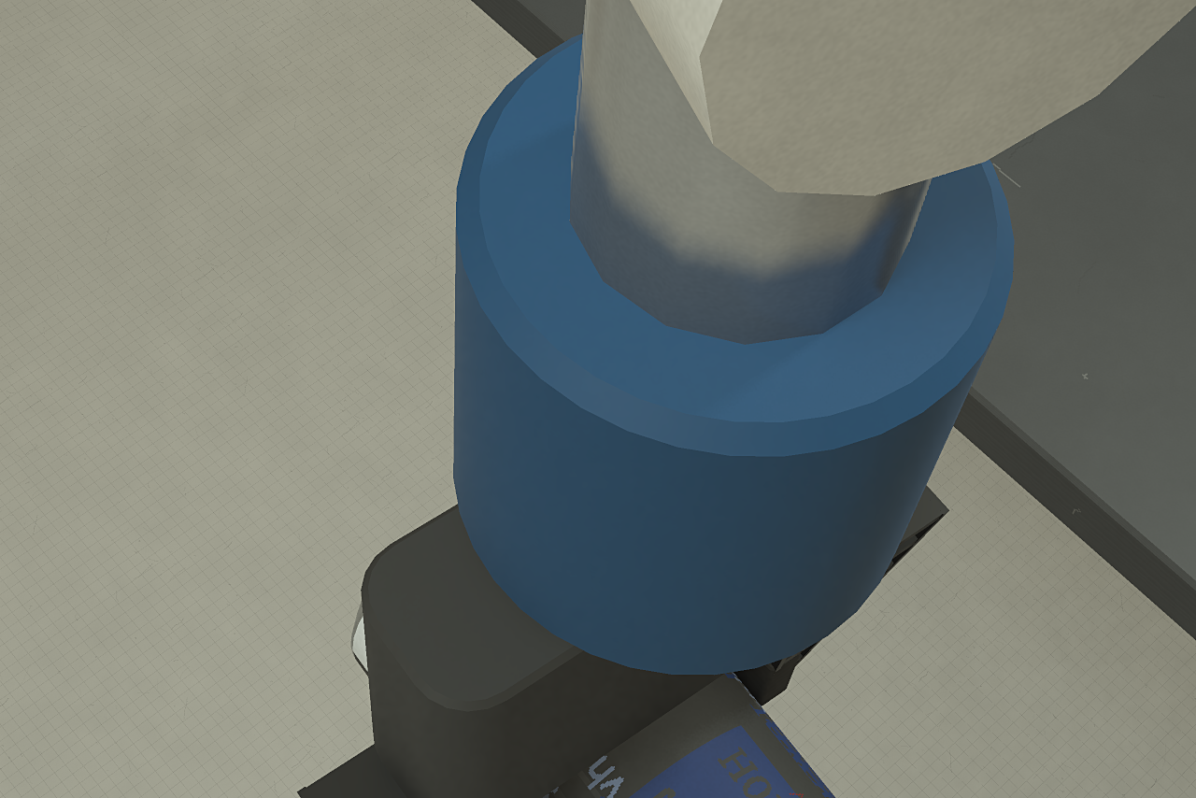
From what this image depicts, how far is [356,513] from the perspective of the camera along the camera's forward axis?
1.659 metres

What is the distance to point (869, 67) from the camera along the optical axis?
168mm

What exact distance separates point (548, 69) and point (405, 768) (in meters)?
0.130

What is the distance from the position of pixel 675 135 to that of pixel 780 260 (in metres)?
0.022

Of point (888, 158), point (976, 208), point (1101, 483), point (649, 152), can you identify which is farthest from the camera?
point (1101, 483)

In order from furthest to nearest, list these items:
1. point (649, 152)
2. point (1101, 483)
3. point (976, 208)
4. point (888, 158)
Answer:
point (1101, 483)
point (976, 208)
point (649, 152)
point (888, 158)

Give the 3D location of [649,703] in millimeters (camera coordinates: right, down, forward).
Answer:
(9, 54, 328)

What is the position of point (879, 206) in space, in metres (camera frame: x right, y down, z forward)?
(0.032, -0.022, 0.210)

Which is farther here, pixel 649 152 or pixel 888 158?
pixel 649 152

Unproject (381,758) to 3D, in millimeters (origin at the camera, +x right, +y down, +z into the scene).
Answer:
(-39, 64, 330)

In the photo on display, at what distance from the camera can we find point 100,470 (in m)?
1.670

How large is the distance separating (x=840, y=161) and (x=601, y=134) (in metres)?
0.041

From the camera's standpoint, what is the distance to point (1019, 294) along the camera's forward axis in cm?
75.1

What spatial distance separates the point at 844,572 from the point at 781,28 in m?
0.119

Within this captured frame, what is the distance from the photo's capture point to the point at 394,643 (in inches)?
11.02

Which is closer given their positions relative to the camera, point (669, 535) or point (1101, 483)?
point (669, 535)

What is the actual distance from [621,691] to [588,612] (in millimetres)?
49

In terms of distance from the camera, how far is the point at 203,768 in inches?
60.01

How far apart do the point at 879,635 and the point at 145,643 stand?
0.637 metres

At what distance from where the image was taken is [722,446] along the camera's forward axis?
22.1 centimetres

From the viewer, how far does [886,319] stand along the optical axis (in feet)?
0.755

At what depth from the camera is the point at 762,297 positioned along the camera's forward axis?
0.716ft
